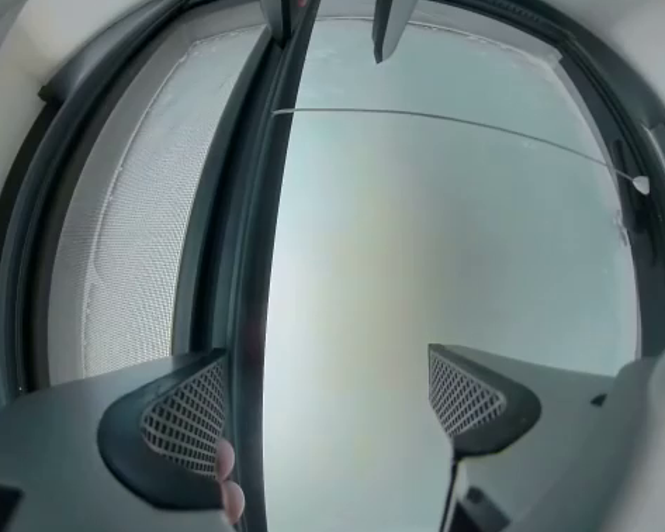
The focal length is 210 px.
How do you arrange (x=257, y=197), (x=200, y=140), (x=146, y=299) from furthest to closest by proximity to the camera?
(x=200, y=140) → (x=146, y=299) → (x=257, y=197)

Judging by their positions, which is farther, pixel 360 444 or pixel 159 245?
pixel 159 245

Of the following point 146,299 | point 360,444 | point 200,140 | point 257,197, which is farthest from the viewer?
point 200,140

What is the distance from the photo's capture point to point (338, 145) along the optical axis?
185mm

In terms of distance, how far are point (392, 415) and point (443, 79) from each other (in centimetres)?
37.4

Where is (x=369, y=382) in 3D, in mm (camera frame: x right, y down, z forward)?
(27, 88, 150)

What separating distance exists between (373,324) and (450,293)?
67 millimetres

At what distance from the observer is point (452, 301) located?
6.16 inches

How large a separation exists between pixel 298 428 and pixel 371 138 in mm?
264

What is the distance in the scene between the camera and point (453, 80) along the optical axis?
0.650 ft

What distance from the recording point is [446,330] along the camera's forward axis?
0.502ft

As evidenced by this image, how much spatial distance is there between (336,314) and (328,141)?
0.16m

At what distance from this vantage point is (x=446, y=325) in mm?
154

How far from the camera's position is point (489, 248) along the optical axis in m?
0.16

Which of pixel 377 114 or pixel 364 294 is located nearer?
pixel 364 294

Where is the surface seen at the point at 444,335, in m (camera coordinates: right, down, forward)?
(0.088, 0.056, 0.153)

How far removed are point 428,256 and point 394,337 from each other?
6.9 cm

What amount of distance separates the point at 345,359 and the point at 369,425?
58 mm

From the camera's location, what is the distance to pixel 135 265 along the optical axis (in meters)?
0.18

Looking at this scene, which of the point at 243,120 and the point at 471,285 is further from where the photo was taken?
the point at 471,285

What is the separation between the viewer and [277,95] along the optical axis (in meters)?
0.10

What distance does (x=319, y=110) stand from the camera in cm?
19.5

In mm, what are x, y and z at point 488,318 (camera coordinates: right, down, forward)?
(129, 46, 152)
